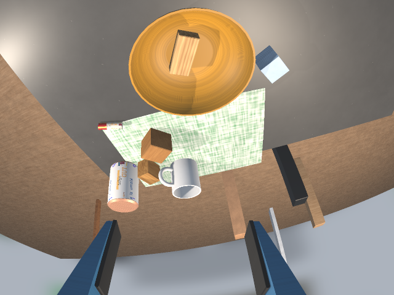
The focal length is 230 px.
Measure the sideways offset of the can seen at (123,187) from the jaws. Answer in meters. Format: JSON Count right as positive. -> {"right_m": -0.132}
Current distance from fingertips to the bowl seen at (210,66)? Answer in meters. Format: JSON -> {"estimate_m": 0.315}
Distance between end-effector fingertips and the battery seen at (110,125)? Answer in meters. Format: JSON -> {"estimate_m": 0.369}
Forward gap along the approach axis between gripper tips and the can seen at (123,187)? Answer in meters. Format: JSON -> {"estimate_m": 0.319}
